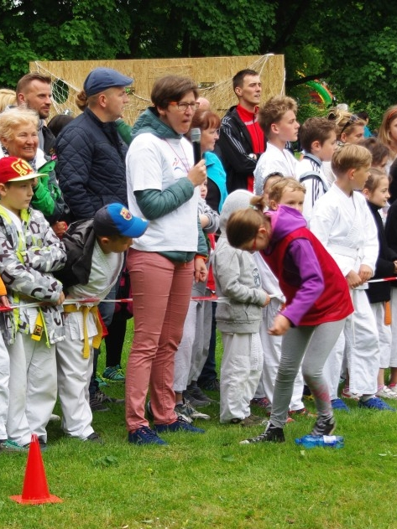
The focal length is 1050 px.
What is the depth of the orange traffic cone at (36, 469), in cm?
582.8
